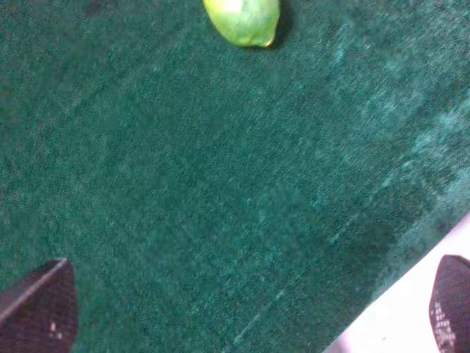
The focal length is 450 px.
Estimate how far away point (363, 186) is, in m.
0.41
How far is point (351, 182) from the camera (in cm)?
41.2
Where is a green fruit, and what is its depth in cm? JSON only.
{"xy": [243, 18], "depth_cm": 39.0}
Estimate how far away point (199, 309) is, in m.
0.40
